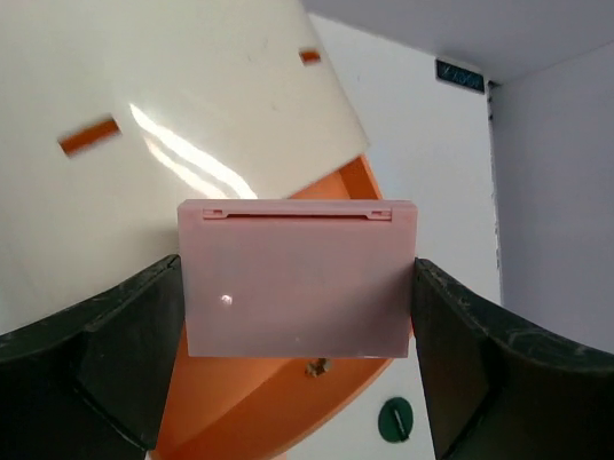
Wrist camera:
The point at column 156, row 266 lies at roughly 13.3 centimeters from the camera.
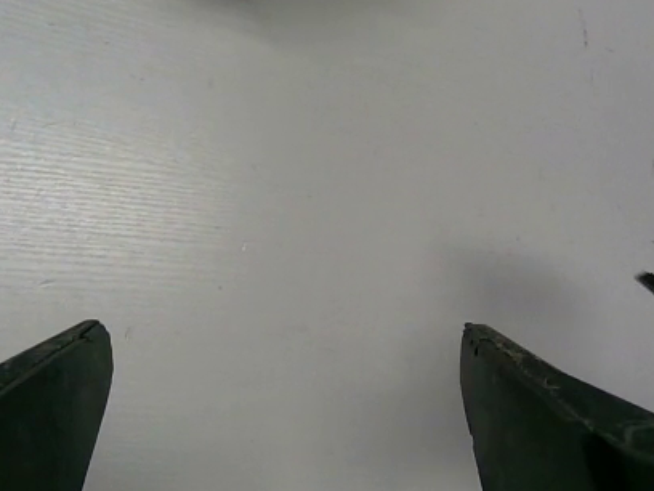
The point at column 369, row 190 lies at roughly 42.0 centimeters from the camera.
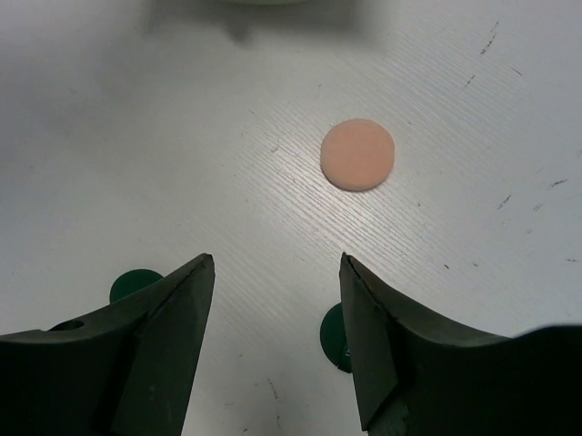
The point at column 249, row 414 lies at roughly 26.7 centimeters from the camera.
